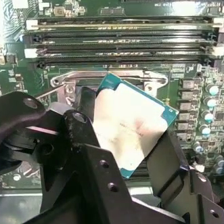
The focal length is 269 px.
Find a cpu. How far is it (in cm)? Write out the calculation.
Pixel: (131, 124)
Endpoints: (95, 100), (154, 146)
Size in the image = sqrt((154 - 95)^2 + (146 - 100)^2) = 75 px
Physical size ≈ 4.3 cm
Depth = focal length * physical size / size in the image = 269 * 4.3 / 75 = 15.4 cm
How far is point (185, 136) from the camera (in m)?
0.266
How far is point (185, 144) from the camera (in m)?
0.272
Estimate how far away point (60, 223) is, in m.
0.069
